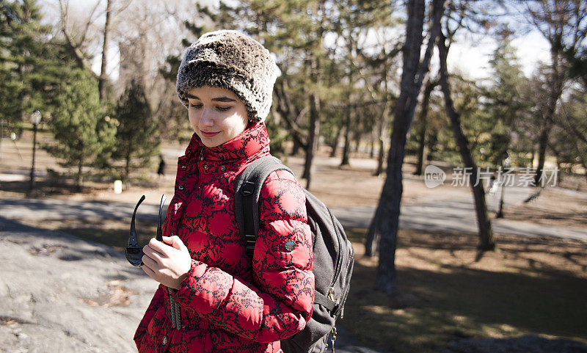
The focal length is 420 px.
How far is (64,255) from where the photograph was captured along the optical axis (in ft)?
16.4

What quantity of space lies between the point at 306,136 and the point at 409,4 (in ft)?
50.3

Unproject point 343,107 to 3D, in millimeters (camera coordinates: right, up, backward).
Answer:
(1364, 1900, -11508)

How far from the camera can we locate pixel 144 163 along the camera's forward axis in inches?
634

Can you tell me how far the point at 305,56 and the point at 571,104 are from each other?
11.5m

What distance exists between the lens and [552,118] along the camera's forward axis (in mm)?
10430

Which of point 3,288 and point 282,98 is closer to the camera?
point 3,288

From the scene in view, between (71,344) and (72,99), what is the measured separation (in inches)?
530

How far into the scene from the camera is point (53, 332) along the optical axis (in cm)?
300

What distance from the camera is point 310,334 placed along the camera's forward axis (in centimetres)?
144

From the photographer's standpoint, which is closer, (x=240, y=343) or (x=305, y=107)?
(x=240, y=343)

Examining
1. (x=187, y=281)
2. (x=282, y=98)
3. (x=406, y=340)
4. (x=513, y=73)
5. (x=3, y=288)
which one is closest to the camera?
(x=187, y=281)

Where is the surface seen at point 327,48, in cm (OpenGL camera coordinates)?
(102, 385, -1252)

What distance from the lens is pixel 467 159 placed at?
11.5 m

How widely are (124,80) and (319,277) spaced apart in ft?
115

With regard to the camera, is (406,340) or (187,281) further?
(406,340)

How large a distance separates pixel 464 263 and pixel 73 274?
9.36 metres

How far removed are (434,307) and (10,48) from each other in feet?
98.7

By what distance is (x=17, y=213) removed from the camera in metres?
9.01

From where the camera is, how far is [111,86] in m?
33.5

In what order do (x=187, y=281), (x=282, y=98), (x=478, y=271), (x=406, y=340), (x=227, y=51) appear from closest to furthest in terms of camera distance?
(x=187, y=281) < (x=227, y=51) < (x=406, y=340) < (x=478, y=271) < (x=282, y=98)

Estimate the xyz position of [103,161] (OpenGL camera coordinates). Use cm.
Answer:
(-676, 52, -1483)

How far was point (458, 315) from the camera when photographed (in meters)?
7.03
